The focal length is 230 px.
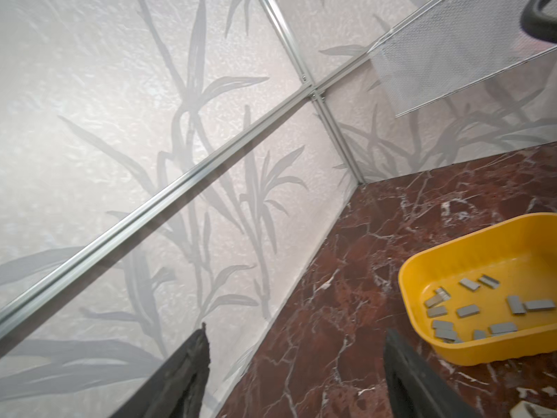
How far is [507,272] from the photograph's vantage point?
0.35 m

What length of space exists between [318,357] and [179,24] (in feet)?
2.54

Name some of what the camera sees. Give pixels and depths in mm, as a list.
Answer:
- yellow tray (481,252): 369 mm
- staples (469,310): 339 mm

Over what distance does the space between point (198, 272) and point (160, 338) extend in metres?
0.14

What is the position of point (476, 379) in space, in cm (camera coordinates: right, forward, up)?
(25.7, 28.6, -20.6)

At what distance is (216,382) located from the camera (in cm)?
54.7

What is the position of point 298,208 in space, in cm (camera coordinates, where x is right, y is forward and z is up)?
(6.6, 75.5, 0.1)

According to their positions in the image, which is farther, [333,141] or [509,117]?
[333,141]

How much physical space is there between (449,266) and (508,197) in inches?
8.45

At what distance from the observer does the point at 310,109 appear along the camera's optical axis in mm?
841

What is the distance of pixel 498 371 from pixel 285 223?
533 mm

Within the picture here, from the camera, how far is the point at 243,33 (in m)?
0.70

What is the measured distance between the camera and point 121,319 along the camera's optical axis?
0.46 meters

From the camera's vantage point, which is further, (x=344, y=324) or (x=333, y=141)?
(x=333, y=141)

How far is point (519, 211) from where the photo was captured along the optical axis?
413 millimetres

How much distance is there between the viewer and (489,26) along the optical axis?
455 millimetres

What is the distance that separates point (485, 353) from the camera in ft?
0.88

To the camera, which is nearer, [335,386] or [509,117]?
[335,386]
